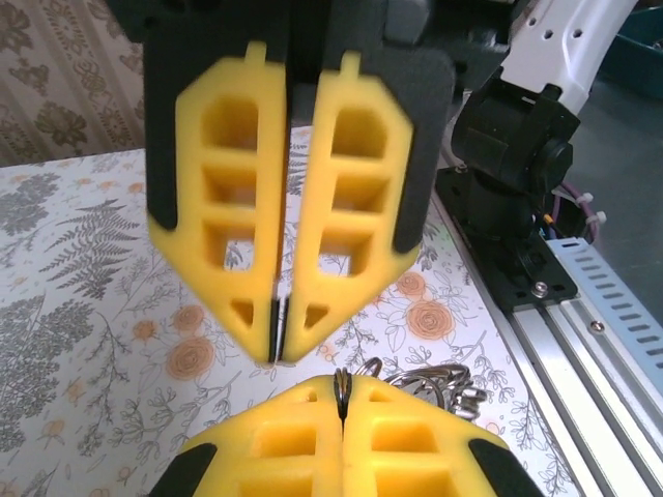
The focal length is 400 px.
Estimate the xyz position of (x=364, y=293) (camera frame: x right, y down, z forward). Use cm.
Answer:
(0.6, 0.9, 8.5)

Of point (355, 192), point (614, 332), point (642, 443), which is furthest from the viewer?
point (614, 332)

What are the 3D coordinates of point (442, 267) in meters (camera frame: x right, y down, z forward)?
(0.102, 0.018, 0.383)

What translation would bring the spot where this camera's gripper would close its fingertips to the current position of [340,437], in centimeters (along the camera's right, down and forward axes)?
(-0.1, -0.4, -2.8)

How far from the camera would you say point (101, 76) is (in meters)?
0.54

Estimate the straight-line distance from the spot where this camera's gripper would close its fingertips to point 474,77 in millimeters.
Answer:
90

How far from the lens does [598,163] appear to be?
47.8 centimetres

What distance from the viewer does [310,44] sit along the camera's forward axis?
94 millimetres

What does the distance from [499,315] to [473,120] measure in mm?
164

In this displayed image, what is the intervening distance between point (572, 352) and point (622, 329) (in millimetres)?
51

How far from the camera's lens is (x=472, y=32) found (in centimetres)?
10.0

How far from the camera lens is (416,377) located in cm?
30.8

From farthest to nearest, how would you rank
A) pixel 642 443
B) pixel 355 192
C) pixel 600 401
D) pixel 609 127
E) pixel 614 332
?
pixel 609 127 → pixel 614 332 → pixel 600 401 → pixel 642 443 → pixel 355 192

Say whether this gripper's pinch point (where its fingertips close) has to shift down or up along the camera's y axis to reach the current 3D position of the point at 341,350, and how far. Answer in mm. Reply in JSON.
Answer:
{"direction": "down", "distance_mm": 48}

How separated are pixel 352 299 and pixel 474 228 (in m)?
0.34

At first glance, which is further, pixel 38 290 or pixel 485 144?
pixel 38 290

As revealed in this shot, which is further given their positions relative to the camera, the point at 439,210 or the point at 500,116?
the point at 439,210

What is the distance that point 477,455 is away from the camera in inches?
2.37

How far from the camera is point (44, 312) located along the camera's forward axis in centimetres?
37.4

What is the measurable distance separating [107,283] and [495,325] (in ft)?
1.20

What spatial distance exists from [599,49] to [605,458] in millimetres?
277

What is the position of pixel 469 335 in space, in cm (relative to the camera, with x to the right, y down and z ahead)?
(11.1, 7.1, 33.1)

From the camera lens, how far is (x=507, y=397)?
295 mm

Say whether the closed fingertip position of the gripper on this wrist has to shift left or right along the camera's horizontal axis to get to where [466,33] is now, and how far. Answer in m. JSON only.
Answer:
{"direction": "right", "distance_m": 0.031}

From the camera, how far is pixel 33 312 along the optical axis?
1.228ft

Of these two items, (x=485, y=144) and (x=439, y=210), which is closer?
(x=485, y=144)
